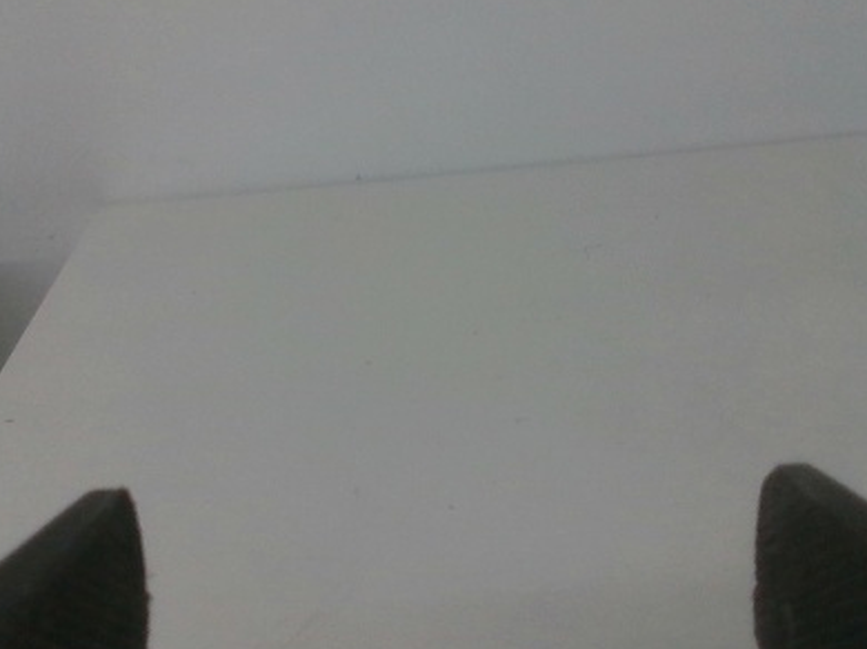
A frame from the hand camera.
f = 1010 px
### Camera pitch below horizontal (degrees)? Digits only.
31

